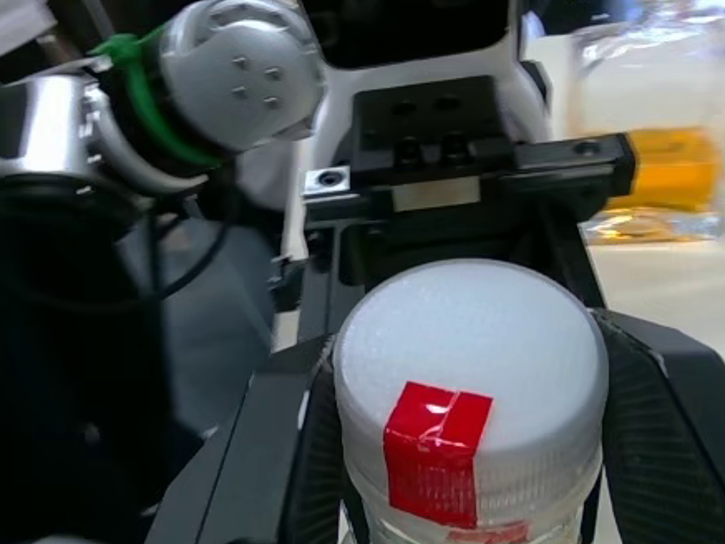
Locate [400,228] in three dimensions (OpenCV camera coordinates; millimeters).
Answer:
(9, -10, 146)

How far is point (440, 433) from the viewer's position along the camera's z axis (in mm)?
75

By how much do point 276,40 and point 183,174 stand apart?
0.083 meters

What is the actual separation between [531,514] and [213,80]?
20.1 cm

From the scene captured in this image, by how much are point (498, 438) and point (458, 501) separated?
0.012 metres

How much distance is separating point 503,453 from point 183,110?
0.694ft

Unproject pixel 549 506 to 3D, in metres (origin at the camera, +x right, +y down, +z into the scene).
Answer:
(0.024, 0.029, 0.080)

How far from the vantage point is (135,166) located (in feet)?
0.901

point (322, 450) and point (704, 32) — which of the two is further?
point (704, 32)

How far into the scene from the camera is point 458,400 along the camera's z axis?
78 millimetres

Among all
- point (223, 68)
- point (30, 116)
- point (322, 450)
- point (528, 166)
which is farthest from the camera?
point (30, 116)

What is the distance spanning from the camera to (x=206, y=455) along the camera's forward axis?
67 millimetres

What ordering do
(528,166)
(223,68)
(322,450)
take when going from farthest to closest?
(223,68)
(528,166)
(322,450)

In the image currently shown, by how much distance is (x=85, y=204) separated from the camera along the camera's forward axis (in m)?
0.284

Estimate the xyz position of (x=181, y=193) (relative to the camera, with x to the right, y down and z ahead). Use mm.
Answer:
(-80, -35, 298)

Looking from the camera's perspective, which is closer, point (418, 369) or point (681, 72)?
point (418, 369)

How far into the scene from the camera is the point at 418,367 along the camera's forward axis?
0.270 feet

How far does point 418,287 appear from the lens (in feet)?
0.305

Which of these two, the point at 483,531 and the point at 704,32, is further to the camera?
the point at 704,32

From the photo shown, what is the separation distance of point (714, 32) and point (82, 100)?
300 mm

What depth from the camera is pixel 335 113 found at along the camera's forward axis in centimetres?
16.1

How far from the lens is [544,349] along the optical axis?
0.269 feet
